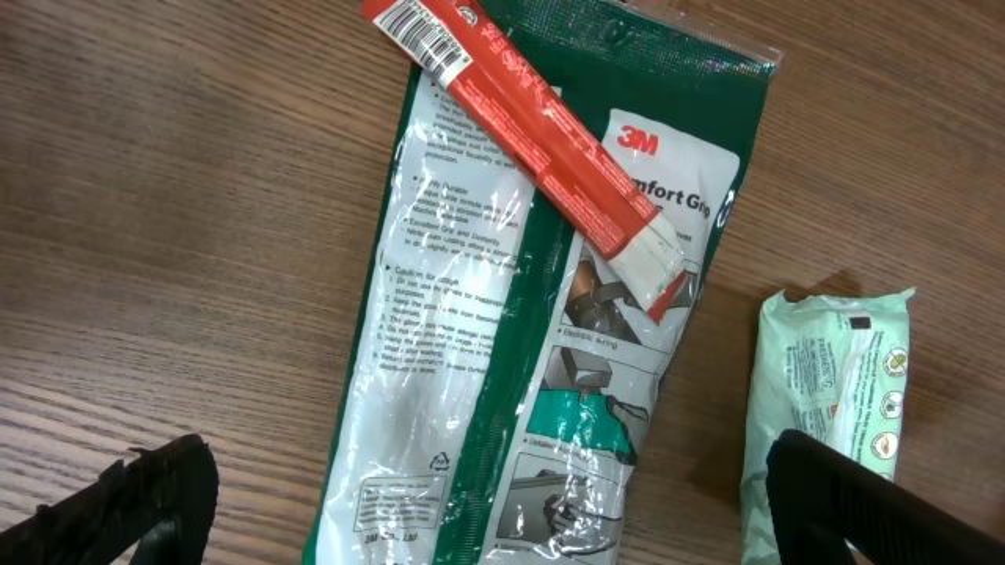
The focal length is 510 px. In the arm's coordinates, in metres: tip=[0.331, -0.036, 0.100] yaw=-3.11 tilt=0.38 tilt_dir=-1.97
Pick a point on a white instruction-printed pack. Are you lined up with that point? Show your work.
White instruction-printed pack: at (514, 352)
Spot straight below the gripper: (457, 341)
Offset right in the image ≈ 0.022 m
Offset up in the image ≈ -0.006 m
Image right, in the arm's axes = (cos(yaw), sin(yaw)) = (cos(-3.11), sin(-3.11)) = (-1.000, -0.032)
Image up, in the arm's axes = (-sin(yaw), cos(yaw)) = (0.032, -1.000)
Move = offset right * image right + offset up * image up = 0.022 * (-1.000, -0.032) + (-0.006) * (0.032, -1.000) = (-0.022, 0.005) m
Target = tip + move = (0.331, -0.036) + (-0.022, 0.005) = (0.309, -0.031) m
Length of the move = sqrt((-0.022)^2 + 0.005^2) = 0.023 m
Lined up (within 0.02 m)? 0.023 >= 0.02, so no
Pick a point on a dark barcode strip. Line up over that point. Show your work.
Dark barcode strip: at (410, 24)
Spot straight below the gripper: (457, 341)
Offset right in the image ≈ -0.017 m
Offset up in the image ≈ 0.111 m
Image right, in the arm's axes = (cos(yaw), sin(yaw)) = (cos(-3.11), sin(-3.11)) = (-1.000, -0.032)
Image up, in the arm's axes = (-sin(yaw), cos(yaw)) = (0.032, -1.000)
Move = offset right * image right + offset up * image up = -0.017 * (-1.000, -0.032) + 0.111 * (0.032, -1.000) = (0.021, -0.110) m
Target = tip + move = (0.331, -0.036) + (0.021, -0.110) = (0.352, -0.146) m
Length of the move = sqrt(0.021^2 + (-0.110)^2) = 0.112 m
Lined up before the move (within 0.02 m)? 0.112 >= 0.02, so no
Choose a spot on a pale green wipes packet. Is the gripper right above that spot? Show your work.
Pale green wipes packet: at (828, 382)
Spot straight below the gripper: (457, 341)
Offset right in the image ≈ 0.151 m
Offset up in the image ≈ -0.018 m
Image right, in the arm's axes = (cos(yaw), sin(yaw)) = (cos(-3.11), sin(-3.11)) = (-1.000, -0.032)
Image up, in the arm's axes = (-sin(yaw), cos(yaw)) = (0.032, -1.000)
Move = offset right * image right + offset up * image up = 0.151 * (-1.000, -0.032) + (-0.018) * (0.032, -1.000) = (-0.152, 0.013) m
Target = tip + move = (0.331, -0.036) + (-0.152, 0.013) = (0.179, -0.023) m
Length of the move = sqrt((-0.152)^2 + 0.013^2) = 0.153 m
Lined up (within 0.02 m)? 0.153 >= 0.02, so no
